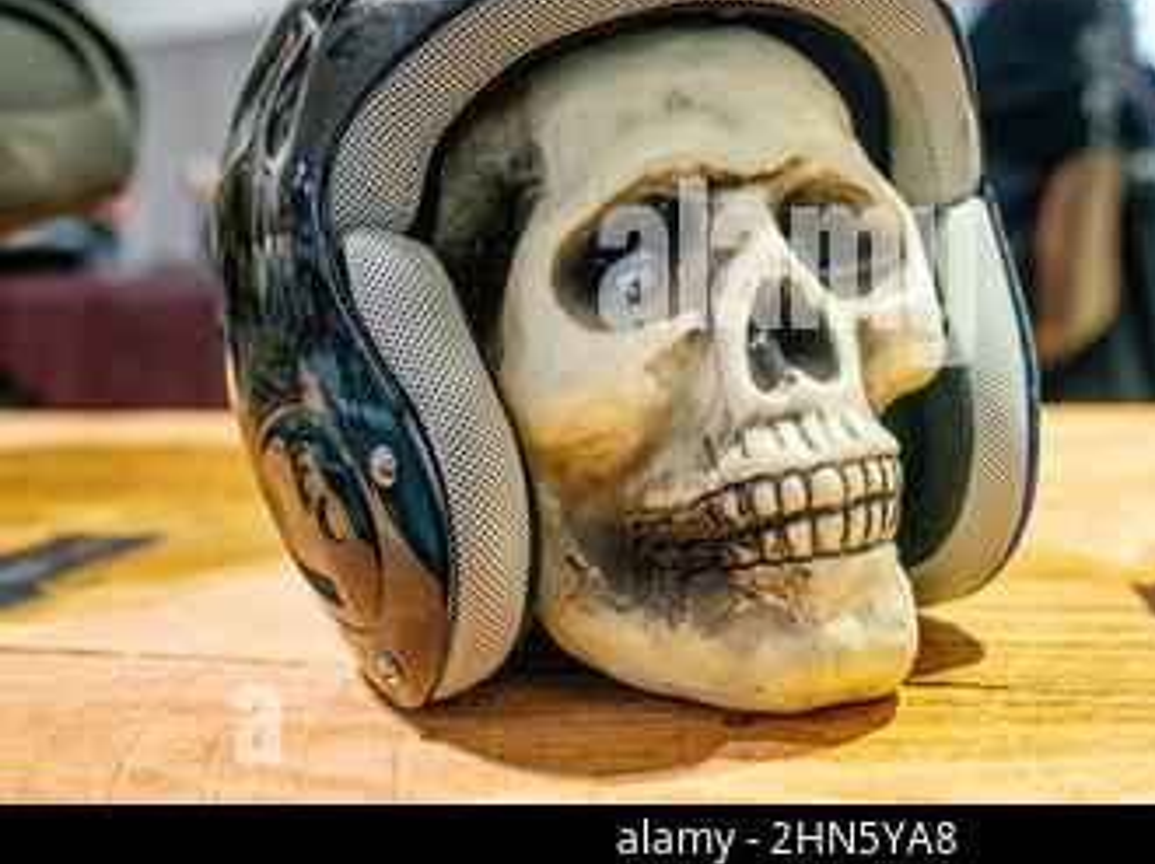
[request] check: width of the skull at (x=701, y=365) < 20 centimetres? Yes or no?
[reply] yes
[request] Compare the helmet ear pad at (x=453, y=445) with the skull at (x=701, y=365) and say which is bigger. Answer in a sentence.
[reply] bigger is the skull
